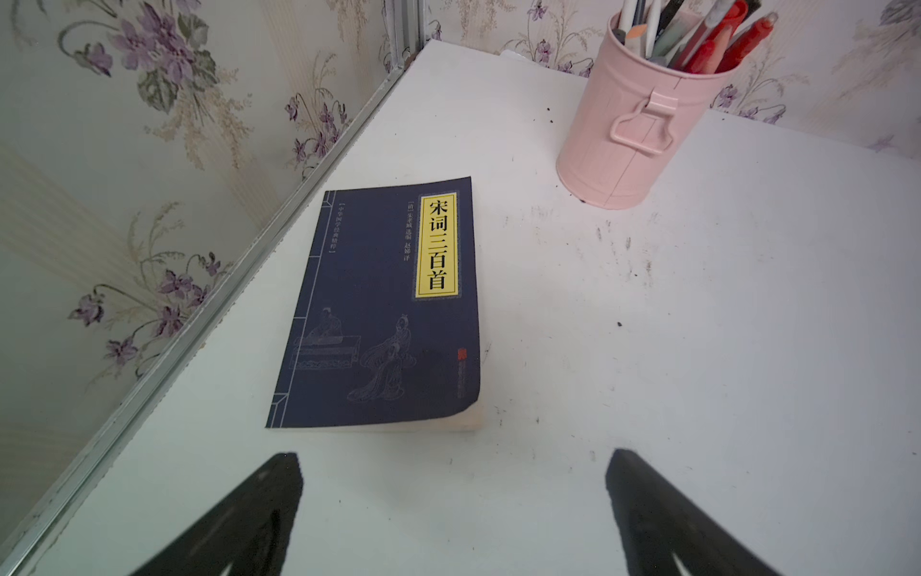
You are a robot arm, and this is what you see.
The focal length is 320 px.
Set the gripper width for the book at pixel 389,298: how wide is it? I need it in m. approximately 0.131m
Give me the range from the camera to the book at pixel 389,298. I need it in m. approximately 0.230m
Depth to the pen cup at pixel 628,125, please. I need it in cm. approximately 23.2cm
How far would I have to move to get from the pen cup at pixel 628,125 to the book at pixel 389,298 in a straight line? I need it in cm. approximately 20.7cm
